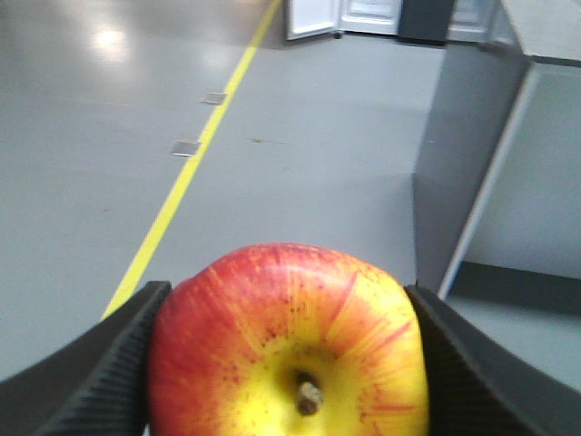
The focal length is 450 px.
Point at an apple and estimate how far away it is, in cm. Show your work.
Position in the image: (289, 340)
Edge pixels: (151, 339), (420, 339)
Size in pixels = 420 - 151 = 269 px
Actual size ≈ 6.0 cm
Distance = focal length * actual size / size in pixels = 450 * 6.0 / 269 = 10.0 cm
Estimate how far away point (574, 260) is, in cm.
149.2
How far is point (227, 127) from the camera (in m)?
2.185
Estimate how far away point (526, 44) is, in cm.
83.4
